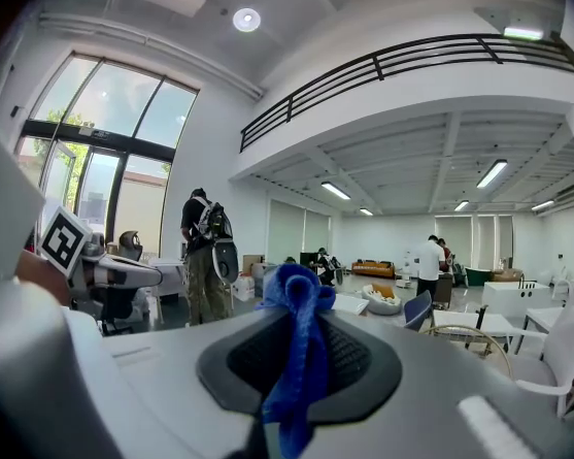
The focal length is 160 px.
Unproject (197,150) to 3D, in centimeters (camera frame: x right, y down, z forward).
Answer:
(-189.5, -164.4, 288.7)

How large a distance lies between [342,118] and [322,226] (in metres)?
5.00

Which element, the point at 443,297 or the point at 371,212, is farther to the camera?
the point at 371,212

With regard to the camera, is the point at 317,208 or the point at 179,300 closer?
the point at 179,300

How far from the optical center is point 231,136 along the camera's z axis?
10.917 ft

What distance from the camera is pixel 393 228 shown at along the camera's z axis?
16.266 ft

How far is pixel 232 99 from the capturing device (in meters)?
3.24

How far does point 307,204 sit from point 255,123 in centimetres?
305.2

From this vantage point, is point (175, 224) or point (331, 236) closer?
point (175, 224)

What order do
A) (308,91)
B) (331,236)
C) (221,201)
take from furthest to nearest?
(331,236) → (221,201) → (308,91)

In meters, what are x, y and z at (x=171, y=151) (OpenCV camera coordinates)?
(-2.404, -1.599, 2.695)

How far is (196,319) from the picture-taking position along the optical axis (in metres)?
1.45

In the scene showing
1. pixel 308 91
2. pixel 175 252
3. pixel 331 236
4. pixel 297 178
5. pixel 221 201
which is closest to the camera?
pixel 308 91

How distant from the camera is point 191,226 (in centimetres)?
160.4

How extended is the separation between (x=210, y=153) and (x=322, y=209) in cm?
420.7

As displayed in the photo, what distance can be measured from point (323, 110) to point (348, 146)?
78.9cm

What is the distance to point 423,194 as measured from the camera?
3.36m

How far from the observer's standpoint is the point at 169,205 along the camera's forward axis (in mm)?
2641

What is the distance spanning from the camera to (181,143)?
269.2cm

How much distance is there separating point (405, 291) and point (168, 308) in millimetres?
5478

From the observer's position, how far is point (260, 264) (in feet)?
11.62

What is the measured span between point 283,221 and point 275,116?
2.87 m

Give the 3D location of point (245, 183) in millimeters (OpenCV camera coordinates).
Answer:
(-1002, -1113, 3668)
